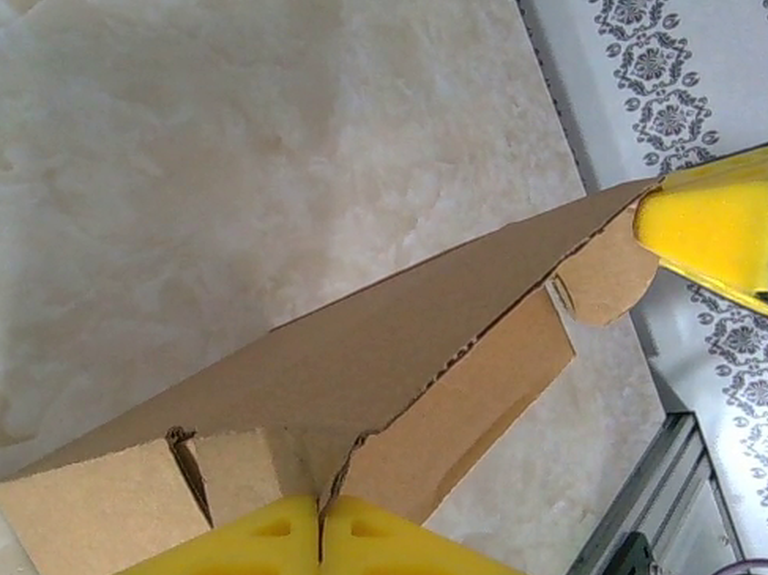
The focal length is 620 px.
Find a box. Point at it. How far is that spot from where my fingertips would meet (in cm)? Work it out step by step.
Where the fingertips would meet: at (319, 530), depth ≈ 9.4 cm
Box: at (379, 394), depth ≈ 9.9 cm
Forward = object depth - fingertip depth = 9.9 - 9.4 = 0.5 cm
Right of the fingertips ≈ 1.0 cm
Down from the fingertips ≈ -2.0 cm
Straight-line distance = sqrt(forward^2 + right^2 + down^2) = sqrt(0.5^2 + 1.0^2 + (-2.0)^2) = 2.3 cm
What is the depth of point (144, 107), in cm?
30.5
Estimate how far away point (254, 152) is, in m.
0.346
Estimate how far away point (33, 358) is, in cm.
24.7
